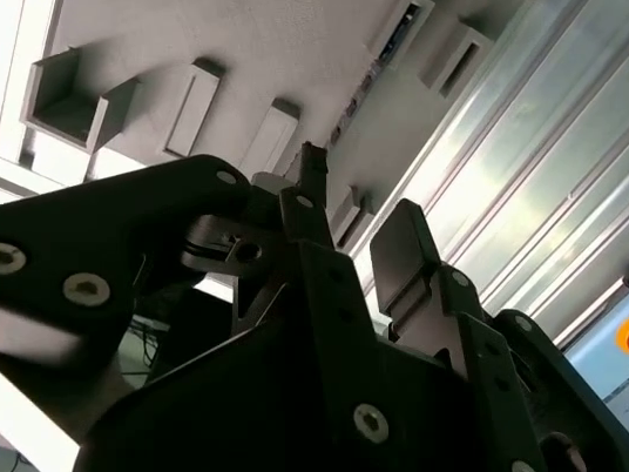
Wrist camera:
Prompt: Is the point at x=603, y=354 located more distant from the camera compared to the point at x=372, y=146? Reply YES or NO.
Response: YES

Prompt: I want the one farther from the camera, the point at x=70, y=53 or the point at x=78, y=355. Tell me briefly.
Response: The more distant is the point at x=70, y=53.

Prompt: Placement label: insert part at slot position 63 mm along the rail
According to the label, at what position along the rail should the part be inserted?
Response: 63 mm

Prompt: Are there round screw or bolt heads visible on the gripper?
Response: Yes, several round bolt heads can be seen on the gripper.

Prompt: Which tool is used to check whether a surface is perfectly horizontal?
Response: A spirit level

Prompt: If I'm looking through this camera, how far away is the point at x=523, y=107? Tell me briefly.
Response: The camera is 265 millimetres from the point at x=523, y=107.

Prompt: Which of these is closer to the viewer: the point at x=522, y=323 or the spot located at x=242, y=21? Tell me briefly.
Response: The point at x=522, y=323, by the look of it.

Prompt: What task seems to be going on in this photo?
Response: A robot gripper working over a grey board with slots and holders

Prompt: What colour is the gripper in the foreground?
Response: The gripper is black.

